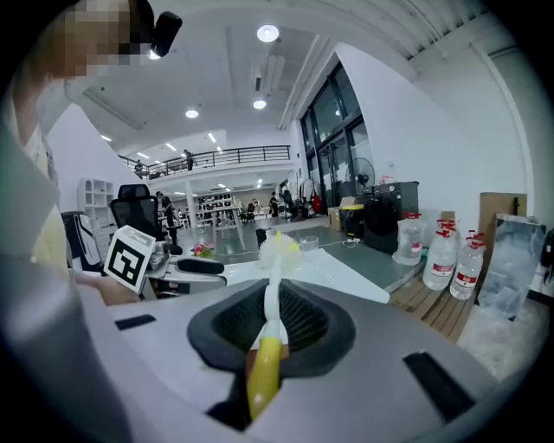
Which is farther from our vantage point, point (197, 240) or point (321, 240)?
point (197, 240)

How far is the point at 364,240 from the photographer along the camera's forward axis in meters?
1.711

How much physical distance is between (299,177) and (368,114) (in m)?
3.926

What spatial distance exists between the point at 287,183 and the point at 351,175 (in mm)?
3924

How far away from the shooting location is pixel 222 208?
2045 millimetres

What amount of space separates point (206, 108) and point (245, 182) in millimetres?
3988

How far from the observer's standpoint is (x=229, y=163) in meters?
5.753

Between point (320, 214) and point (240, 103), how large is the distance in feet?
17.783

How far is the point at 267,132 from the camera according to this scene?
5903mm

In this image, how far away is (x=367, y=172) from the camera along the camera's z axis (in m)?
2.377

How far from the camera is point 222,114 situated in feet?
14.534

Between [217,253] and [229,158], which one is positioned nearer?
[217,253]

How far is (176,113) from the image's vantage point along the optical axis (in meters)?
3.592

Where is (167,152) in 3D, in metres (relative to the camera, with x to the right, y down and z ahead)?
(-5.599, -3.278, 5.109)

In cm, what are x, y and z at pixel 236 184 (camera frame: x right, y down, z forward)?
(-220.5, -175.6, 687.0)

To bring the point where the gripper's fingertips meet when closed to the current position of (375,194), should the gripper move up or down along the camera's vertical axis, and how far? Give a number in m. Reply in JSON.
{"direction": "up", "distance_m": 0.343}

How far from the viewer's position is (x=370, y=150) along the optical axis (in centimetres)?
235.4

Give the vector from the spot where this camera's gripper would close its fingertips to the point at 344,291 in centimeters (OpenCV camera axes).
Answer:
(21.2, 17.2, 22.9)

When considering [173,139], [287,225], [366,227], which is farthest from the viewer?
[173,139]

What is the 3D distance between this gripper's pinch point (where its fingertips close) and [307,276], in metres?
0.405

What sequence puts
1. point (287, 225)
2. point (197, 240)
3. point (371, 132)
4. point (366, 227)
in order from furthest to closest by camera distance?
point (287, 225), point (197, 240), point (371, 132), point (366, 227)

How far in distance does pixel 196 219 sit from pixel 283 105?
252.08 inches

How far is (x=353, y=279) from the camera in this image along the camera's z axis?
37.8 cm

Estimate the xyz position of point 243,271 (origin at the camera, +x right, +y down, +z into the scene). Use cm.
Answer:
(-14.6, 24.0, 53.8)

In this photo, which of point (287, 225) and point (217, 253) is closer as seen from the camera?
point (217, 253)

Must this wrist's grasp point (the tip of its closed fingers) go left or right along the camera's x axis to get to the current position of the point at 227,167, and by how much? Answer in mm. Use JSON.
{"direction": "left", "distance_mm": 2254}

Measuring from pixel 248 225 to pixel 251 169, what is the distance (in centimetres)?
276.3
